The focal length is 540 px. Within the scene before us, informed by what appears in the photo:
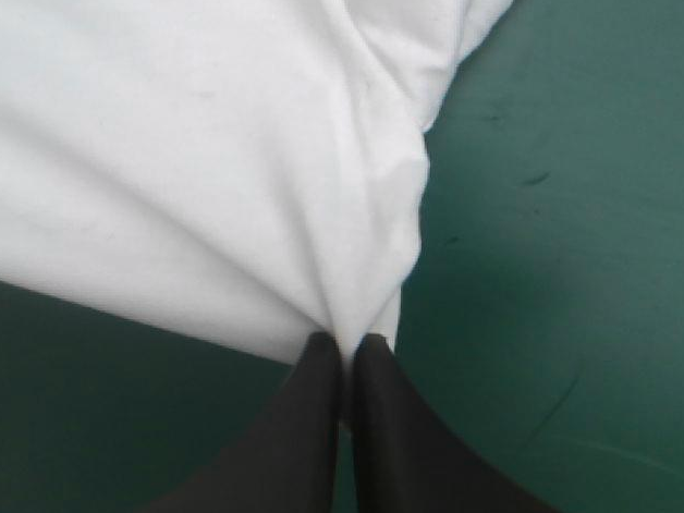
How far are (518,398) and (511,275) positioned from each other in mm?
39

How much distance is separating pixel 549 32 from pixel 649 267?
0.07 metres

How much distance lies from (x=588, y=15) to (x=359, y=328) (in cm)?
11.0

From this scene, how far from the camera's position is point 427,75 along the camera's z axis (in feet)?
0.46

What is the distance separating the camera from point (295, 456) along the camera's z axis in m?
0.07

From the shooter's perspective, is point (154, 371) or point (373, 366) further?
point (154, 371)

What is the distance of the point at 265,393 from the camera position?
18.4 centimetres

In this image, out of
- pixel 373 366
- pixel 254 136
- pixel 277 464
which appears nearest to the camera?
pixel 277 464

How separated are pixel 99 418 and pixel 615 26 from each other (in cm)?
20.9

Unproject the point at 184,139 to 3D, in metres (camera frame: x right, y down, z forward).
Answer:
(-0.043, -0.032, 0.147)

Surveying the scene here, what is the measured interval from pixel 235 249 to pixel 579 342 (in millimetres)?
109

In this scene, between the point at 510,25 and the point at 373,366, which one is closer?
the point at 373,366

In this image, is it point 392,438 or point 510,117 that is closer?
point 392,438

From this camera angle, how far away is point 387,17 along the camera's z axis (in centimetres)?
13.8

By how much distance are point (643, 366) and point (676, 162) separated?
6.2 cm

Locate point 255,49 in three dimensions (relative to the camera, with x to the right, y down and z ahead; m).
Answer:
(-0.023, -0.056, 0.144)

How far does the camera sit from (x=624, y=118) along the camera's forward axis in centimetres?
15.5

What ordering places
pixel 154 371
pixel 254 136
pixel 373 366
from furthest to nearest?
pixel 154 371, pixel 254 136, pixel 373 366

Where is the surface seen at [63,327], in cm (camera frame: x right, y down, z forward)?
(-9.7, 2.5, 19.1)

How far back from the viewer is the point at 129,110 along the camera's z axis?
14.8 centimetres

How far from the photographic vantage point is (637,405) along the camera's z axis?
17.1 cm

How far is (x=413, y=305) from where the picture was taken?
0.17 m

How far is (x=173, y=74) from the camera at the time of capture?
0.15 metres
